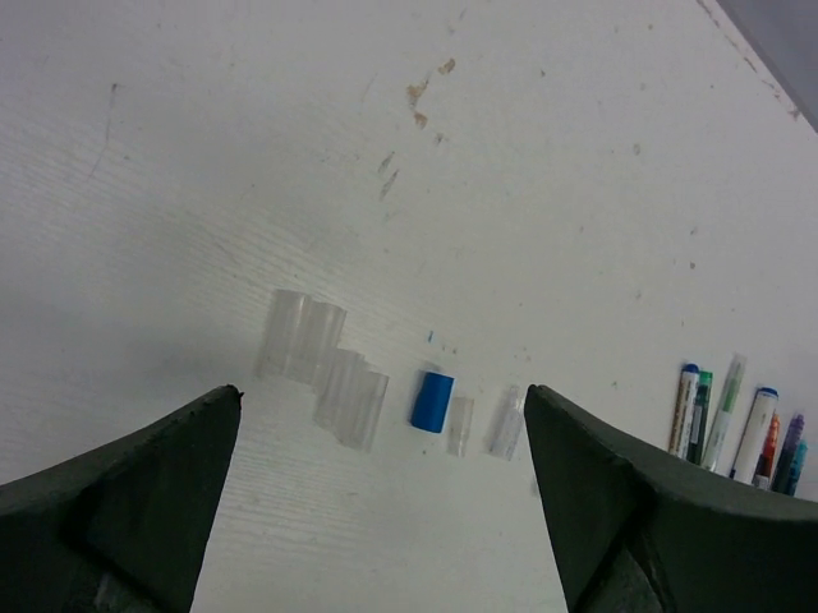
Check whether the blue cap sits less than 10 centimetres away from the jaw tips. (yes/no)
no
